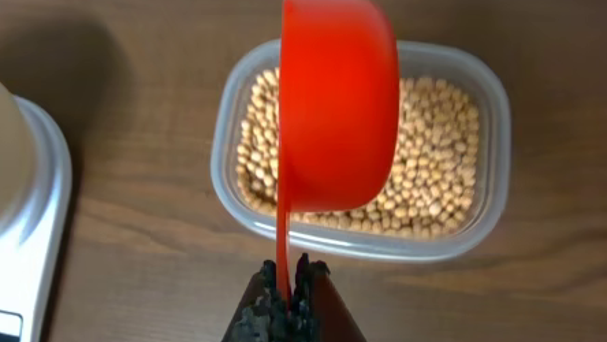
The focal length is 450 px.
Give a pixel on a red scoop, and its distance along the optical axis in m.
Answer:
[338, 97], 0.095 m

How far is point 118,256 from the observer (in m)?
0.33

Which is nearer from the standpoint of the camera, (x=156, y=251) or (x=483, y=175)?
(x=483, y=175)

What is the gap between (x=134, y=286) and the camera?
0.32m

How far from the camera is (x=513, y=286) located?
0.29 meters

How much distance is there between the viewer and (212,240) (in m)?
0.32

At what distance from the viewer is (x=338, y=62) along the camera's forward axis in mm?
97

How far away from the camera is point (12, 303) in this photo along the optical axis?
1.013ft

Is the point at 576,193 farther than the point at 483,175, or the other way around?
the point at 576,193

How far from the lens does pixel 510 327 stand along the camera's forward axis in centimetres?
28.4

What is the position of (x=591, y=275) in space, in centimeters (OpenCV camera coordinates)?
(17.6, 6.4, 28.4)

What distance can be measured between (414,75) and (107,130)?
0.24m

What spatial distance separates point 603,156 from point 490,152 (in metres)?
0.11

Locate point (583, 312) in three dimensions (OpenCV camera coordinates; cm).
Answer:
(16.8, 8.5, 28.1)

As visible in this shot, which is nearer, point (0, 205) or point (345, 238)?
point (345, 238)

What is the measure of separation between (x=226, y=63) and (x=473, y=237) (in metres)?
0.22

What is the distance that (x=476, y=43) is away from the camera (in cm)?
32.0

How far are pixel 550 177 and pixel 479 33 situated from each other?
0.11 meters
